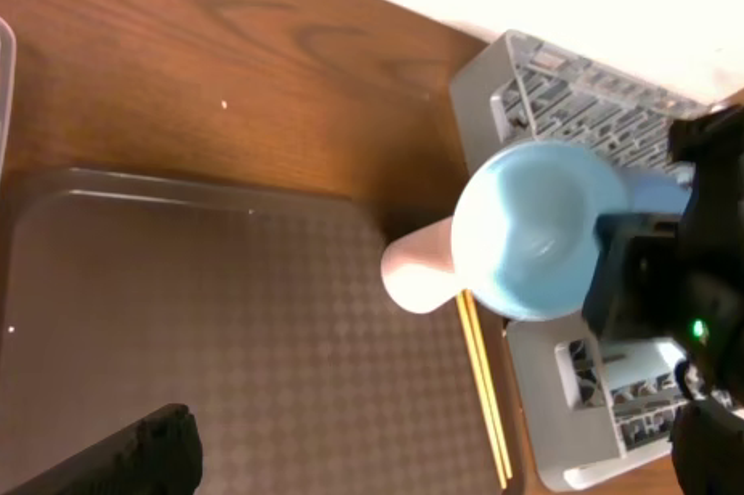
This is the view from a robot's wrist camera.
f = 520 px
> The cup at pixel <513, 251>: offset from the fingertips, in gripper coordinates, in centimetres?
It's 5.1 cm right, 7.8 cm down and 22.7 cm forward.
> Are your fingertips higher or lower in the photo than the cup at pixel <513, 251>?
In the photo, the fingertips appear lower than the cup at pixel <513, 251>.
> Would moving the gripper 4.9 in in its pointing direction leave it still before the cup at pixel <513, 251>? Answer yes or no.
Yes.
